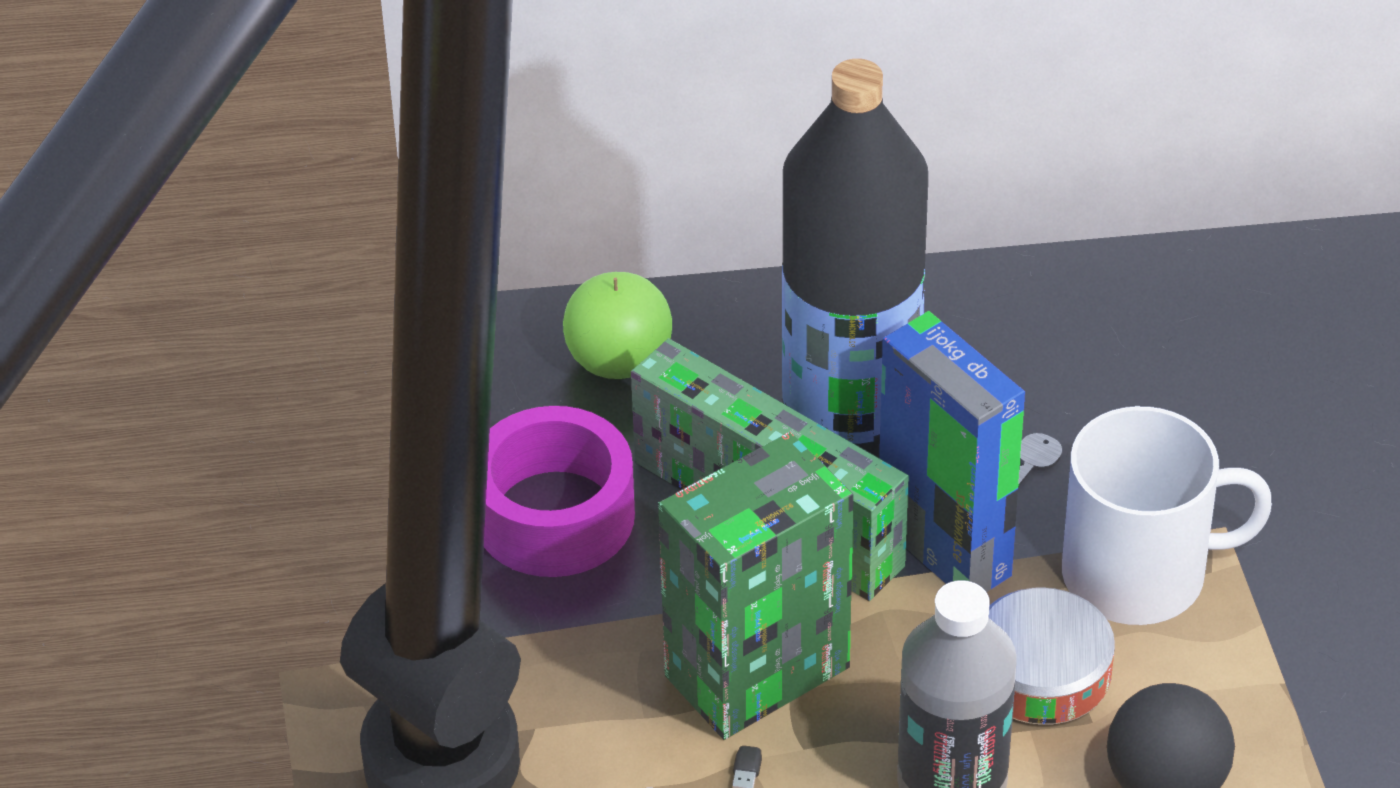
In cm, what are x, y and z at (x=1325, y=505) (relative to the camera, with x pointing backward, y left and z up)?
(-228.3, -39.7, -7.1)

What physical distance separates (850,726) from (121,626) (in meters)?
1.052

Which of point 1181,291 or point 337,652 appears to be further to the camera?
point 337,652

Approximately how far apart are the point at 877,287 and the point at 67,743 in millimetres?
1067

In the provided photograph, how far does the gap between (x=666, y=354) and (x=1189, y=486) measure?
13.24 inches

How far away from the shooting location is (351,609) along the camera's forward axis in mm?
3054

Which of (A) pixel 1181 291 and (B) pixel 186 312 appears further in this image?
(B) pixel 186 312

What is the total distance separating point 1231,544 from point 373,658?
1.791ft

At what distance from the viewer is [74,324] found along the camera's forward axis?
3292 mm

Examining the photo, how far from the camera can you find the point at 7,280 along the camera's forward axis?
5.124 feet

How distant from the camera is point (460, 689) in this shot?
204.2 cm

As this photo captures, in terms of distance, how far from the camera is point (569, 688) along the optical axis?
219.1cm

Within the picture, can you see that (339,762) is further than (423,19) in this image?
Yes

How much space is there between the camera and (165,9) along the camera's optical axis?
159.1cm

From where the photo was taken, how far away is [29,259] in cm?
156.4

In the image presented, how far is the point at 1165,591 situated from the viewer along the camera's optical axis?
2198 millimetres

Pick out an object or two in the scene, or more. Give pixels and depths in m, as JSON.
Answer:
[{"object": "plug", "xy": [746, 766], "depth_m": 2.138}]

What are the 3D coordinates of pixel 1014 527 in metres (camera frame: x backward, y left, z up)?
(-2.211, -0.193, -0.082)
